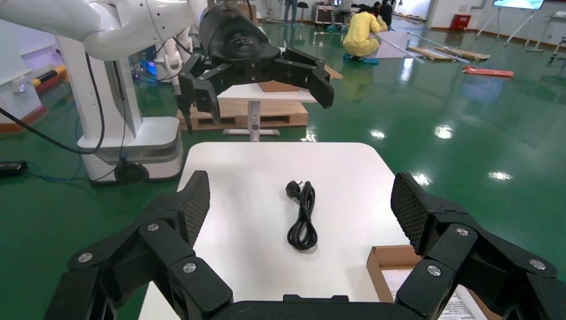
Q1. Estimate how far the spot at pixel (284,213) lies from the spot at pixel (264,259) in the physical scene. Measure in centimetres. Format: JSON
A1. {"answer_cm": 13.4}

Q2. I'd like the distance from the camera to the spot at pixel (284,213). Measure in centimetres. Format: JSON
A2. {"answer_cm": 67.0}

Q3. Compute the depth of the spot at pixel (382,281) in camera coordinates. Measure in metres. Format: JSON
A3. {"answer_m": 0.496}

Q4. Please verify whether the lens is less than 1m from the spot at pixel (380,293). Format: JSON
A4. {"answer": true}

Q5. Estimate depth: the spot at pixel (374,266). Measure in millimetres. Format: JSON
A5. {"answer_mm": 525}

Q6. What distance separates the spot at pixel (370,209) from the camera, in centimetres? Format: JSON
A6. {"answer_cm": 68.3}

